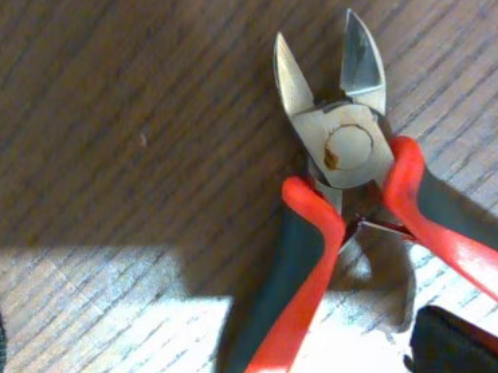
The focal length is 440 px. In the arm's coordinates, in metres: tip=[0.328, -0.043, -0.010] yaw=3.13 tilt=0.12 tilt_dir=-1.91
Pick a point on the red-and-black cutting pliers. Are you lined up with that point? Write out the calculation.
Red-and-black cutting pliers: at (356, 158)
Going straight down, the gripper lands at: (197, 331)
Gap right in the picture ≈ 0.027 m
Gap up in the picture ≈ 0.043 m
Picture right, in the arm's axes = (cos(yaw), sin(yaw)) = (cos(3.13), sin(3.13)) = (-1.000, 0.012)
Picture up, in the arm's axes = (-sin(yaw), cos(yaw)) = (-0.012, -1.000)
Move = gap right * picture right + gap up * picture up = 0.027 * (-1.000, 0.012) + 0.043 * (-0.012, -1.000) = (-0.028, -0.043) m
New position = tip + move = (0.328, -0.043) + (-0.028, -0.043) = (0.300, -0.086) m
Distance to move = sqrt((-0.028)^2 + (-0.043)^2) = 0.051 m
Lined up (within 0.02 m)? 0.051 >= 0.02, so no
